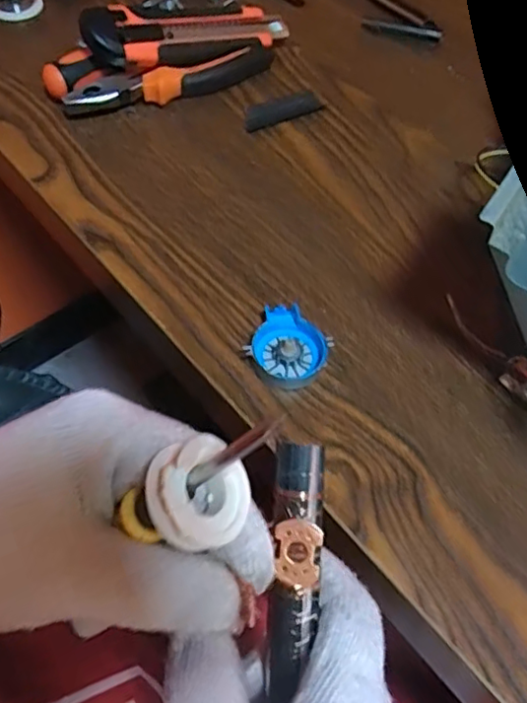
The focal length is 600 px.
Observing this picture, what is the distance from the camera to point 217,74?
16.79 inches

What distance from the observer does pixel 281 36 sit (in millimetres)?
452

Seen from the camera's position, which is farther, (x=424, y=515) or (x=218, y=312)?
(x=218, y=312)

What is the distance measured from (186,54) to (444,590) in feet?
1.200

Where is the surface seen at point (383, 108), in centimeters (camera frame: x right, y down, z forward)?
(8.9, -17.9, 44.5)

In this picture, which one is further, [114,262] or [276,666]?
[114,262]

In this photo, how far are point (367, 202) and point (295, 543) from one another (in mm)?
246

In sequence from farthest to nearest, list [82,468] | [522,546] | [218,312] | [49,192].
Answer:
[49,192], [218,312], [522,546], [82,468]

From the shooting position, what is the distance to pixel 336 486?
0.951 ft

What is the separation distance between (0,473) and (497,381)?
24.7 cm

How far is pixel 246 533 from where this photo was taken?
209 mm

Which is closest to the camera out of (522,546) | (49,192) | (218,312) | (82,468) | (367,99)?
(82,468)

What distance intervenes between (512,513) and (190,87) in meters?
0.337

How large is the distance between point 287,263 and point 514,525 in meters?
0.190

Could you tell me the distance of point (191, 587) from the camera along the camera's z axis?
20.0 centimetres

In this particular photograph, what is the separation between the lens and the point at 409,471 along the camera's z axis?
299 mm

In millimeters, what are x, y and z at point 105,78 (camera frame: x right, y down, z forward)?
(-107, -186, 409)

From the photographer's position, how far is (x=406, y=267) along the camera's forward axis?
1.200 feet

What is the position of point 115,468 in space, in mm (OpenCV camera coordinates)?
(-51, 40, 207)

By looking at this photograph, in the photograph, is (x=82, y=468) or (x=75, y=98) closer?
(x=82, y=468)

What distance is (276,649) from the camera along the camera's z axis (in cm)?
23.3

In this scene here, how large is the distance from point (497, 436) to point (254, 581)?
0.163m

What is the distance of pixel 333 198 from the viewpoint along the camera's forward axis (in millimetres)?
400
